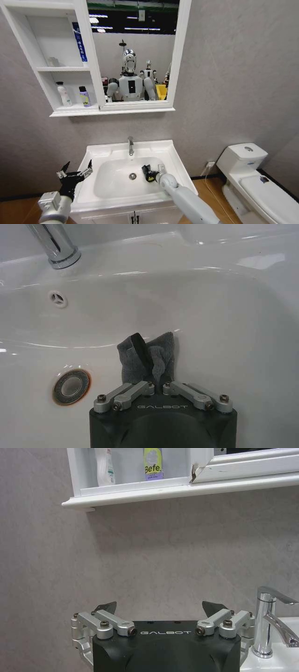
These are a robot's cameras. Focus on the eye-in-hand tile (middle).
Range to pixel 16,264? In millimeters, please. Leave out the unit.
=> 297
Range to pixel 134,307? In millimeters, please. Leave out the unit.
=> 236
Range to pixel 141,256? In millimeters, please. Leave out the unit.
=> 228
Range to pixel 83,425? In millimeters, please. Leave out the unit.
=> 245
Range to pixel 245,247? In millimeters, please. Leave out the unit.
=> 193
